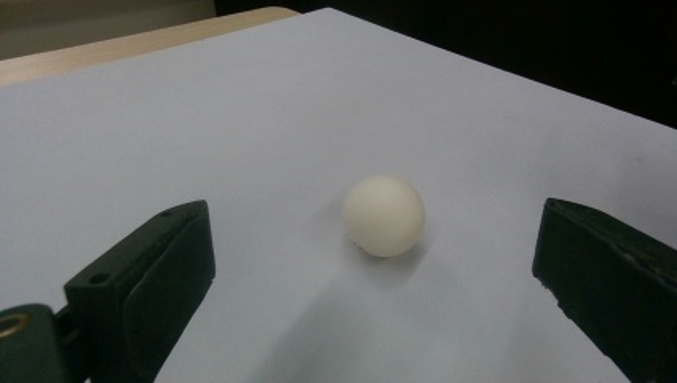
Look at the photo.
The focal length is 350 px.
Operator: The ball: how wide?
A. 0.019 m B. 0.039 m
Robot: B
